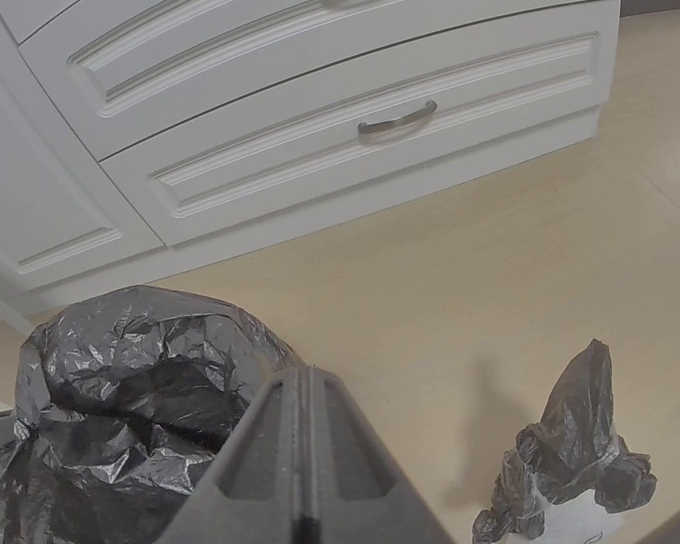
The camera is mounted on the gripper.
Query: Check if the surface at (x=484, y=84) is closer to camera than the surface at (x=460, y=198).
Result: yes
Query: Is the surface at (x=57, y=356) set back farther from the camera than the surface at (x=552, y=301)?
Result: no
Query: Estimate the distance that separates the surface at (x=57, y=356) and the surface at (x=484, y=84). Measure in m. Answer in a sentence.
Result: The real-world distance between the surface at (x=57, y=356) and the surface at (x=484, y=84) is approximately 0.532 m.
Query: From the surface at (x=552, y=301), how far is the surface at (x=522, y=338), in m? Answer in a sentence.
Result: The vector from the surface at (x=552, y=301) to the surface at (x=522, y=338) has a length of 0.064 m.
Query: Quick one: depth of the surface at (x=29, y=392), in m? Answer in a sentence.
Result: Relative to the camera, the surface at (x=29, y=392) sits at a depth of 0.155 m.
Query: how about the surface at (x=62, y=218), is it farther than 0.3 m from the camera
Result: yes
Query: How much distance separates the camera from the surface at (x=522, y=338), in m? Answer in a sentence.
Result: The camera's distance to the surface at (x=522, y=338) comes out to 0.364 m.
